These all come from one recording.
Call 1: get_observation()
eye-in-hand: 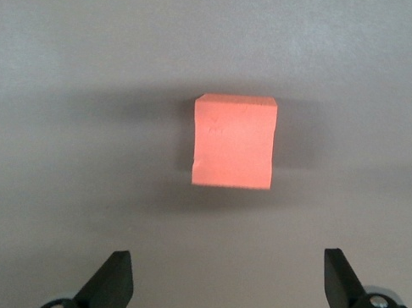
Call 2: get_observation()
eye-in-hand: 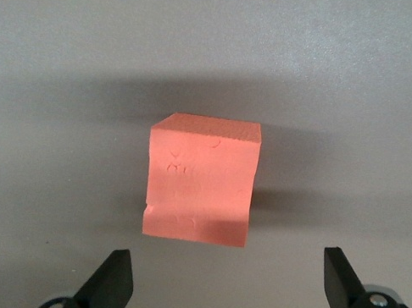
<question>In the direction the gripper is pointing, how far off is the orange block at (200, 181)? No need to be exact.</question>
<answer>Depth-wise, along the approach, the orange block at (200, 181) lies in front of the fingers by 0.02 m.</answer>
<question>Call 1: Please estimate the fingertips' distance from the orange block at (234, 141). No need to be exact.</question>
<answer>The straight-line distance between the gripper tips and the orange block at (234, 141) is 0.10 m.</answer>
